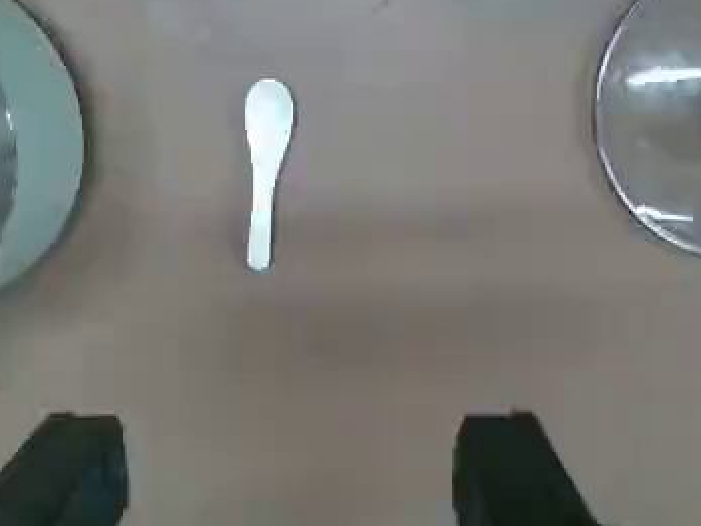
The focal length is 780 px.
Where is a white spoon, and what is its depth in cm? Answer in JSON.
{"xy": [270, 107], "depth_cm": 57.9}
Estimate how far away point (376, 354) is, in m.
0.614
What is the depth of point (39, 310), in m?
0.612
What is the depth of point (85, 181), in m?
0.597
